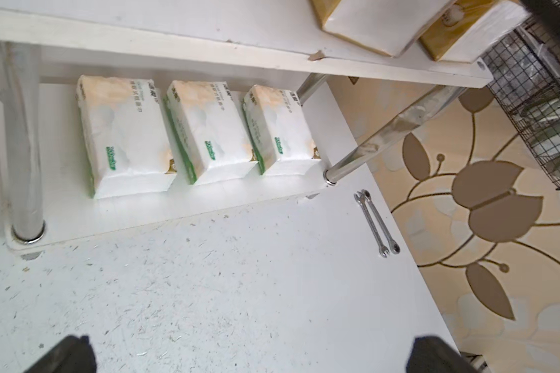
Input: If this image were rotated 180 degrees, which side of the gripper would the white tissue pack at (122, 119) be on, right or left?
Output: right
Input: To extend this photo's scene beyond the white tissue pack, continuing away from the gripper, should I add canvas on the right or left edge?
Output: left
